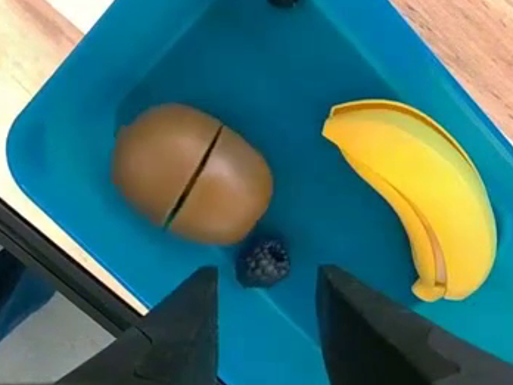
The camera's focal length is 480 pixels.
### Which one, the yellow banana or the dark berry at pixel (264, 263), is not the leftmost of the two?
The yellow banana

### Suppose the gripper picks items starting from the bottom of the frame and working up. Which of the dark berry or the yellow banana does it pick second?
The yellow banana

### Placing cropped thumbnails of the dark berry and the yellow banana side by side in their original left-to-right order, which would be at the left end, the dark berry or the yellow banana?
The dark berry

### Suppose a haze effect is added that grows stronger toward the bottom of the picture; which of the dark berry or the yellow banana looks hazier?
The dark berry

